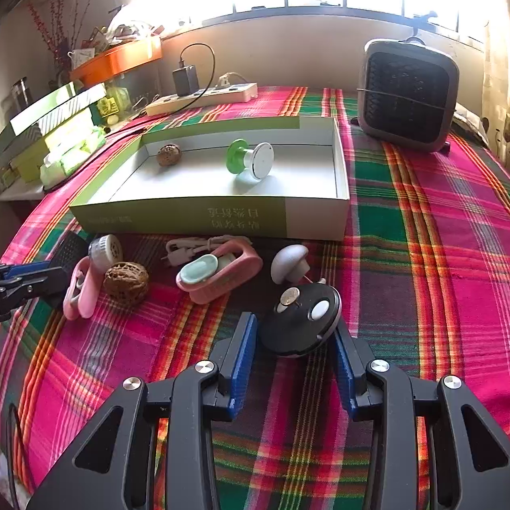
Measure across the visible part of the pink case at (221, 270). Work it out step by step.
Actual span ≈ 4.3 cm
Edge pixels: (188, 292), (254, 250)
Span in pixels = √((254 − 188)² + (292 − 250)²) = 78 px
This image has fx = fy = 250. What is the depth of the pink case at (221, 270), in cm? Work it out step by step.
Distance from the camera = focal length × actual span / span in pixels = 250 × 4.3 / 78 = 13.8 cm
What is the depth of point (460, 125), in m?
0.313
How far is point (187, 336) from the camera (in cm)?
12.6
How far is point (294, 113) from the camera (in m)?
0.331
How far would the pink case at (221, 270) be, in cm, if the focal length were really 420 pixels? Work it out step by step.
Distance from the camera = focal length × actual span / span in pixels = 420 × 4.3 / 78 = 23.2 cm
